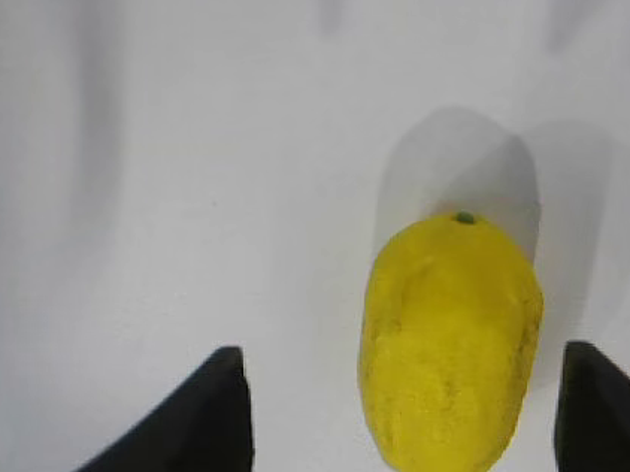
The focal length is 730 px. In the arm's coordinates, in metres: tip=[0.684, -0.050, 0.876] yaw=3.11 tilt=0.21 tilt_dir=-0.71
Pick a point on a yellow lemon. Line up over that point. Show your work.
Yellow lemon: at (453, 297)
Where the gripper would land: (427, 299)
Error right in the image: about 0.006 m
Error up in the image: about 0.001 m
Image right, in the arm's axes = (cos(yaw), sin(yaw)) = (cos(3.11), sin(3.11)) = (-1.000, 0.032)
Image up, in the arm's axes = (-sin(yaw), cos(yaw)) = (-0.032, -1.000)
Move = error right * image right + error up * image up = 0.006 * (-1.000, 0.032) + 0.001 * (-0.032, -1.000) = (-0.006, -0.001) m
New position = tip + move = (0.684, -0.050) + (-0.006, -0.001) = (0.678, -0.051) m
Length of the move = sqrt((-0.006)^2 + (-0.001)^2) = 0.006 m
Lined up already (within 0.02 m)? 0.006 < 0.02, so yes
